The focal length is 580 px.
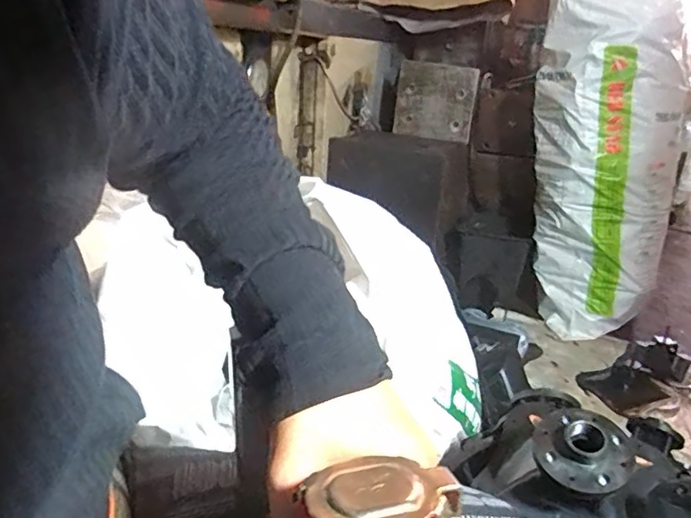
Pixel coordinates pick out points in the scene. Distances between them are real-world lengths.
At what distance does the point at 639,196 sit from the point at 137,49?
4.984ft

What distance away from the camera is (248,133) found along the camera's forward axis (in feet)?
1.21

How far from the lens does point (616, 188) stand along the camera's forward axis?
144.6cm

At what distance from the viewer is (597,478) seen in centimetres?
51.4

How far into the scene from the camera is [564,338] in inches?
60.30

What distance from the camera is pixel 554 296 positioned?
1.58 metres

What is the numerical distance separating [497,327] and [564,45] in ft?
2.50

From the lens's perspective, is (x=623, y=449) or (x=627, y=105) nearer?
(x=623, y=449)

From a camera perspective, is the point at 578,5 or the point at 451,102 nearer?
the point at 578,5

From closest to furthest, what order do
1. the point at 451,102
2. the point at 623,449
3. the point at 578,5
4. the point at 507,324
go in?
the point at 623,449
the point at 507,324
the point at 578,5
the point at 451,102

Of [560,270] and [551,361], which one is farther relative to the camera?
[560,270]

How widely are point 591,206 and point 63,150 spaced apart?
4.803ft

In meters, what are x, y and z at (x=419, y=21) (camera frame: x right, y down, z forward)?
(0.251, -0.785, 1.931)

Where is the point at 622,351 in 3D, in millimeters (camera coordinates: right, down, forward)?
(754, 252, 1481)

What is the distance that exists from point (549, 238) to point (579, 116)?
1.123 feet

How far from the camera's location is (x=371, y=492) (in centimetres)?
21.6

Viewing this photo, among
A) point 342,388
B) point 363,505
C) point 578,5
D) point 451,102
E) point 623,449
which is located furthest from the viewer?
point 451,102

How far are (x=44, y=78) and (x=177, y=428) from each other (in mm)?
477

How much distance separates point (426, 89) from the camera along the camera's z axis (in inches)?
72.01

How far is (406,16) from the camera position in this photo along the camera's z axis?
1938 mm

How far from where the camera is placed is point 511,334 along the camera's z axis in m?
1.27

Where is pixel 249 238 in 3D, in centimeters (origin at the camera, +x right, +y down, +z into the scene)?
(-5.0, -1.1, 31.9)

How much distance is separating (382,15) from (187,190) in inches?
70.13
